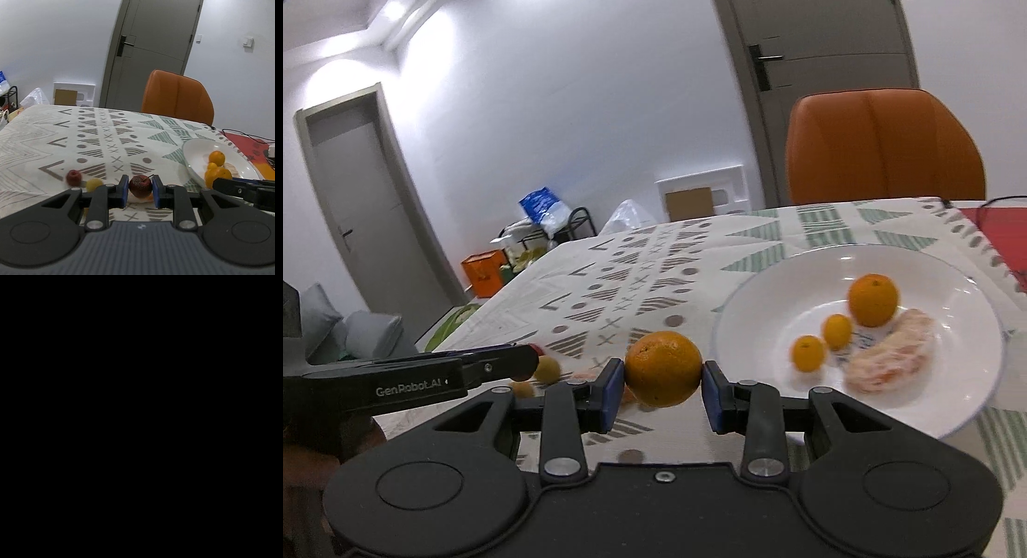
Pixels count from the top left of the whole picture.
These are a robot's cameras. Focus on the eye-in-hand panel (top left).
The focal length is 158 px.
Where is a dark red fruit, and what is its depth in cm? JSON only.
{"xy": [140, 186], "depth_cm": 13.0}
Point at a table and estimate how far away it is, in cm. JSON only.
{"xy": [26, 143], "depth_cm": 25.3}
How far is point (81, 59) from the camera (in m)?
1.358
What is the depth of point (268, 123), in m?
0.757
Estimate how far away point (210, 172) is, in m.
0.186
